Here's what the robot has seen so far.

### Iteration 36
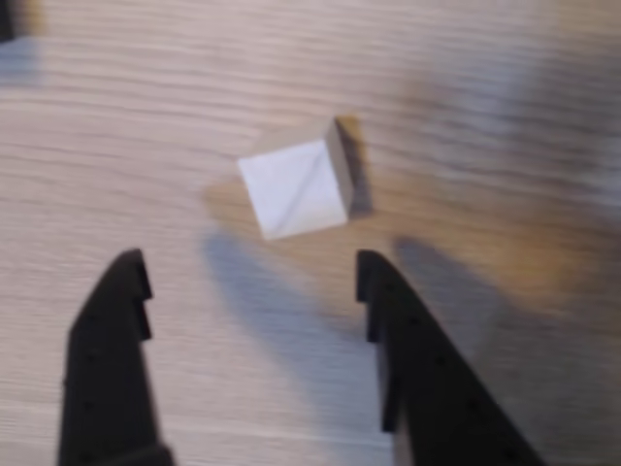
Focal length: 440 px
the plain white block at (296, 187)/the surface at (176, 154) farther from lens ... The surface at (176, 154).
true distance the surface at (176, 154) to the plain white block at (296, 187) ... 2.2 in.

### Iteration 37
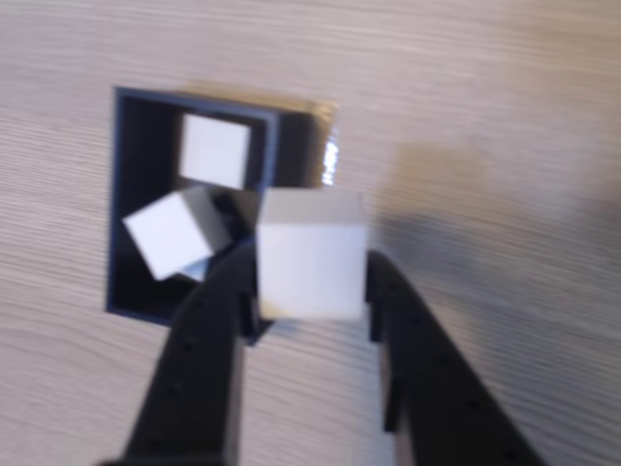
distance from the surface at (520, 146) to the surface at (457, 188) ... 1.4 in.
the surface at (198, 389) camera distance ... 3.0 in.

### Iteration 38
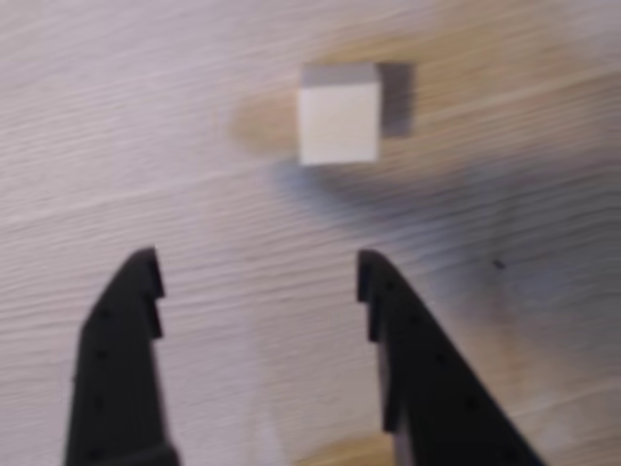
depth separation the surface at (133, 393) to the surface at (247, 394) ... 5.4 in.

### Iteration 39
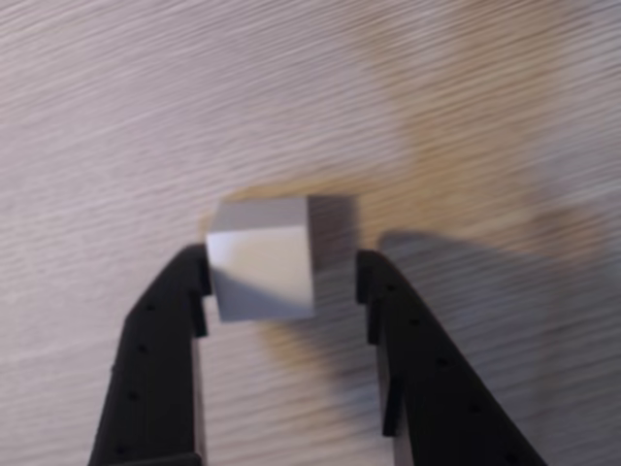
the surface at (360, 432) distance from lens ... 5.9 in.
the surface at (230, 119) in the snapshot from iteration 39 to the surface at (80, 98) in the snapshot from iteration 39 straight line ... 2.4 in.
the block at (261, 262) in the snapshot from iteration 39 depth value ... 4.6 in.
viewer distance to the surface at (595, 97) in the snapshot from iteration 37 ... 6.3 in.
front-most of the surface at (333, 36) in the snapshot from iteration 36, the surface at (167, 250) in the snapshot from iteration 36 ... The surface at (333, 36) in the snapshot from iteration 36.
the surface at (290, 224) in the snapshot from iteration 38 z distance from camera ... 7.0 in.
